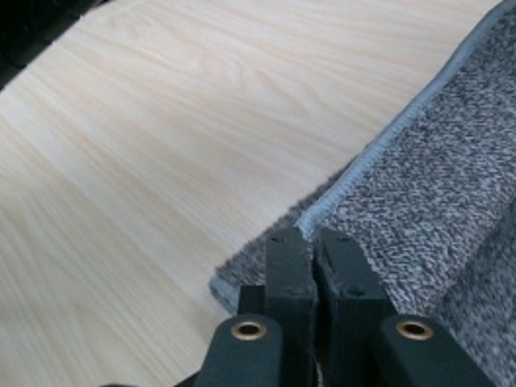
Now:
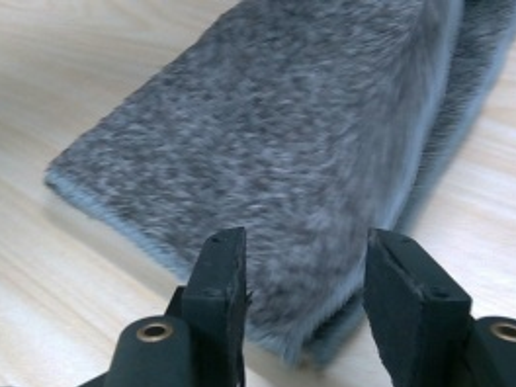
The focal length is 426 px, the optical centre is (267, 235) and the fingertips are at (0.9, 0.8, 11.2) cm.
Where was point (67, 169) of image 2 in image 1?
[227, 272]
